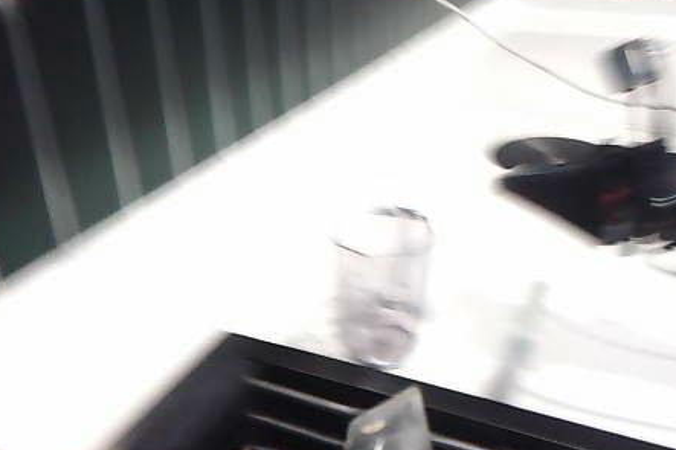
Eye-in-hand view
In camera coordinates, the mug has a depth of 48.8 cm.
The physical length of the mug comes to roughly 12.4 cm.
